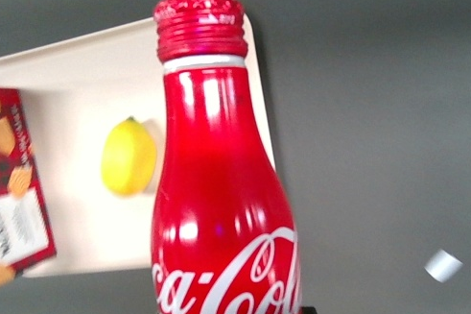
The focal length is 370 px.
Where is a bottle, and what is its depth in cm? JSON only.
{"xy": [225, 256], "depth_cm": 9.7}
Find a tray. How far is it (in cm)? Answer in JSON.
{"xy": [81, 85], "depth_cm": 41.9}
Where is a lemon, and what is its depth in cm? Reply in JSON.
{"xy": [129, 149], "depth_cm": 37.3}
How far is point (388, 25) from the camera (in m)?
0.34
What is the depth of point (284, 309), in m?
0.11
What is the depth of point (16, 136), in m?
0.43
